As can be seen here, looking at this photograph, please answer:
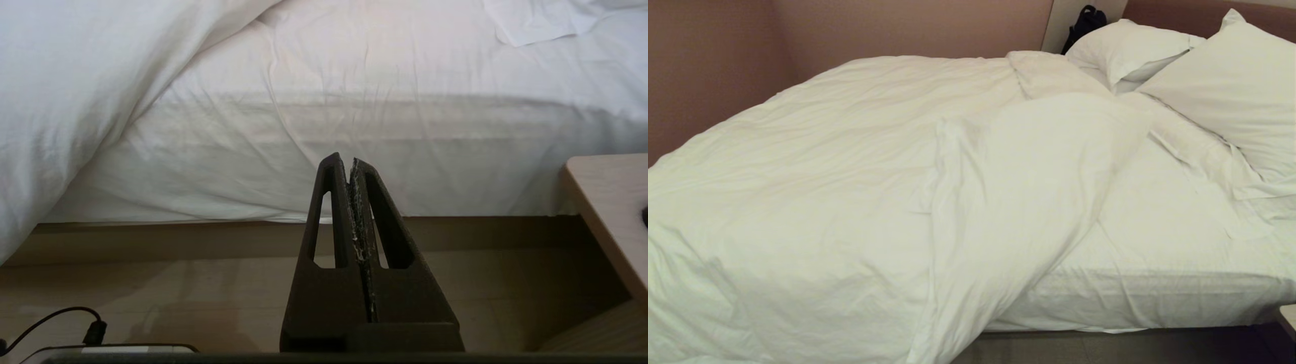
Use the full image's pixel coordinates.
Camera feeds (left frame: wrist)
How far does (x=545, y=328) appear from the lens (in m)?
0.73

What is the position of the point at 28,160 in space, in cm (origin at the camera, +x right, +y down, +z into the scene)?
(-33.0, -2.7, 36.3)

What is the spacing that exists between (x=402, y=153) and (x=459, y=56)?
0.446 feet

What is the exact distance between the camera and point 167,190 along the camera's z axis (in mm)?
479

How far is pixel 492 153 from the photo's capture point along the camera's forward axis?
435 mm

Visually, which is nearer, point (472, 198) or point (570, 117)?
point (570, 117)

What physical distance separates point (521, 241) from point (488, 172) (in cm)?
49.2

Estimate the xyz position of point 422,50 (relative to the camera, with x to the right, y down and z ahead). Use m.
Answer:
(0.120, -0.165, 0.401)

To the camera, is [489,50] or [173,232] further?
[173,232]

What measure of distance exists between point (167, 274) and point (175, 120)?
0.56 meters

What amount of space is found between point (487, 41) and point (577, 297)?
696 millimetres

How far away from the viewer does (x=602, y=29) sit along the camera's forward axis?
1.362 ft

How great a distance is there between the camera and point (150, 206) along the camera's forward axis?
0.50m

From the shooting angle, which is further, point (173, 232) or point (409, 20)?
point (173, 232)

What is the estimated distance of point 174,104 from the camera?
15.56 inches

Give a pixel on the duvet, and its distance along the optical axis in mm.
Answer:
(72, 91), 349 mm

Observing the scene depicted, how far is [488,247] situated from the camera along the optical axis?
0.85m

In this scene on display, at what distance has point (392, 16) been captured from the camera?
0.44 m
